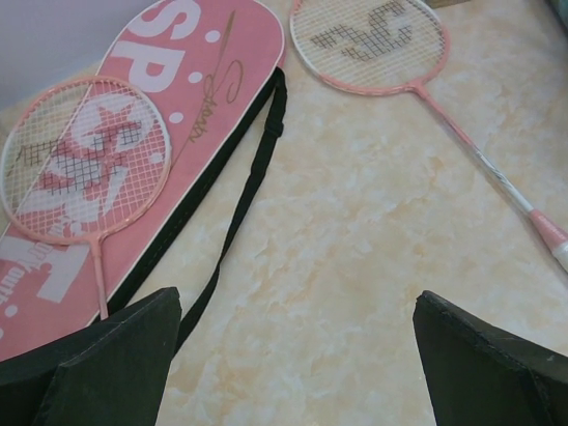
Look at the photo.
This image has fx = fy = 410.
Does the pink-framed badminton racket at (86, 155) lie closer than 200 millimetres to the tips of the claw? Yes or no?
no
